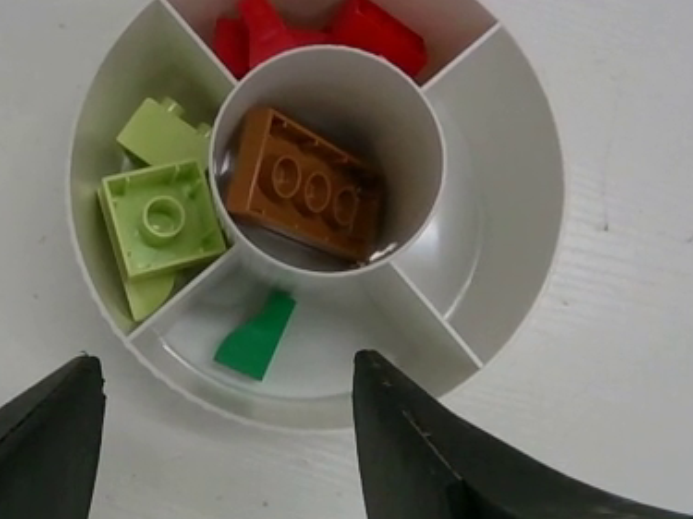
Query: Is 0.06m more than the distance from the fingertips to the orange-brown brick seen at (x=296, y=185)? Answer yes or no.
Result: no
